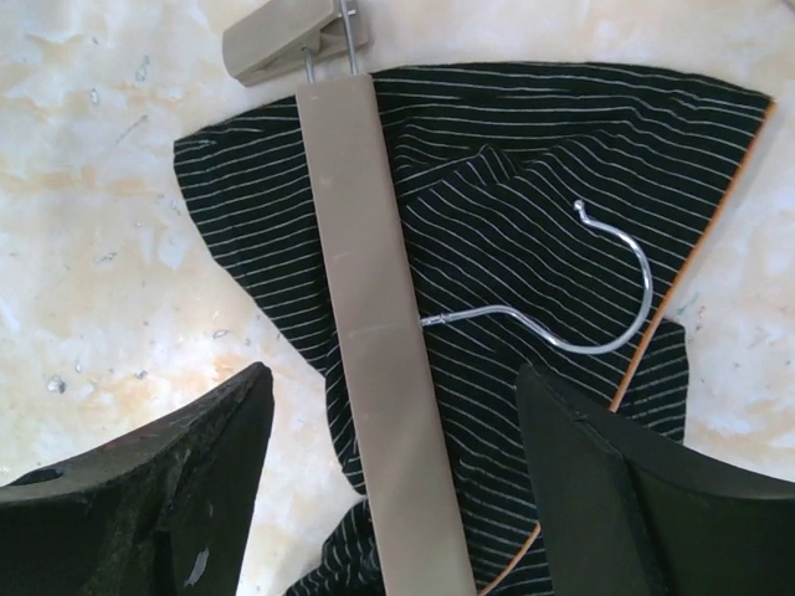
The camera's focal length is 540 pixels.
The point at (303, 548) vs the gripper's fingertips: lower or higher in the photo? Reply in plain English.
In the photo, the point at (303, 548) appears lower than the gripper's fingertips.
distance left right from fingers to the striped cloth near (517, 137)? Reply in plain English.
Best guess: 42 millimeters right.
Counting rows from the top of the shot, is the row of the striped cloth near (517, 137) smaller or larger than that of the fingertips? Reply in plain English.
The row number is smaller for the striped cloth near (517, 137).
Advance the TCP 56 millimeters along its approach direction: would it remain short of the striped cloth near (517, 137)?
yes
